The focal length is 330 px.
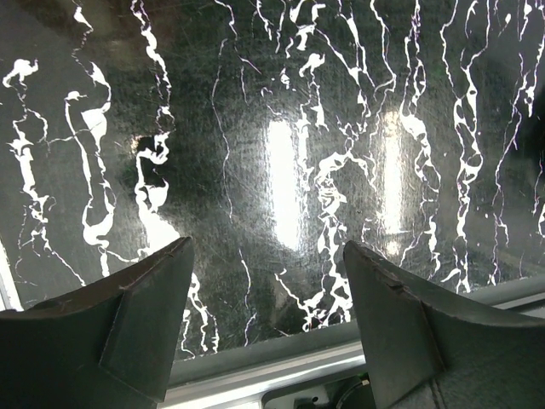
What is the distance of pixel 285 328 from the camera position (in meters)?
0.29

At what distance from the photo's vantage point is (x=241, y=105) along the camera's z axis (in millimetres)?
239

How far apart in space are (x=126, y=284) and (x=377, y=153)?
0.23 metres

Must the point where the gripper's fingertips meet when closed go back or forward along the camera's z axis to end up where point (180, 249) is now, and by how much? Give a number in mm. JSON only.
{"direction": "back", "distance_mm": 20}

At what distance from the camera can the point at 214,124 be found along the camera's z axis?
0.779ft

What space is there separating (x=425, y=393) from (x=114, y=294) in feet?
0.26

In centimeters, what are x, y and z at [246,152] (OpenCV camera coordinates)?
(-2.0, -4.1, 24.8)

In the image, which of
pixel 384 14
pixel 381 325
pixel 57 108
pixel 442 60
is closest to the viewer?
pixel 381 325

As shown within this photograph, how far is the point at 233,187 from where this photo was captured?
25.2 cm

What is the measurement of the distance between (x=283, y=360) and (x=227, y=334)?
0.07 meters

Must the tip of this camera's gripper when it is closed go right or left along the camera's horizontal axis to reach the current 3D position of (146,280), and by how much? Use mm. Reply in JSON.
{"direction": "left", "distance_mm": 35}

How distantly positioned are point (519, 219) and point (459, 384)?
35.4cm

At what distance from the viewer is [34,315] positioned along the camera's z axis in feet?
0.20

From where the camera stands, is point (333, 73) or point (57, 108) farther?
point (333, 73)

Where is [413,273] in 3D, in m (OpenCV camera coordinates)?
(0.135, 0.063, 0.319)

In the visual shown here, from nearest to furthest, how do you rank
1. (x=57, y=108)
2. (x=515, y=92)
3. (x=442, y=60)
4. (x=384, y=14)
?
1. (x=57, y=108)
2. (x=384, y=14)
3. (x=442, y=60)
4. (x=515, y=92)

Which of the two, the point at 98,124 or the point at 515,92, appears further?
the point at 515,92

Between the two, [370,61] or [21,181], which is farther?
[370,61]

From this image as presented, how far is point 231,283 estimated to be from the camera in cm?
27.0

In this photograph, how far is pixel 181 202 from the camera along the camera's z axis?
24.4 centimetres

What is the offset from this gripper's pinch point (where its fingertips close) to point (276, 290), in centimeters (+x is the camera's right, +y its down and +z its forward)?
(0.4, 5.2, 13.4)

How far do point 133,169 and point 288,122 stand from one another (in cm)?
11.7

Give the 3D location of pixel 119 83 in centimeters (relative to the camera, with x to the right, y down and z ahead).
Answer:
(-10.1, -8.1, 21.5)

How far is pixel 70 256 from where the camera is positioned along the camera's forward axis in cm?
23.3

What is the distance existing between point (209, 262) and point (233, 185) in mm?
64

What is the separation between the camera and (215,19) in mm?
221

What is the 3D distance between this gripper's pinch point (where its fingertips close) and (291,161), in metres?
0.12
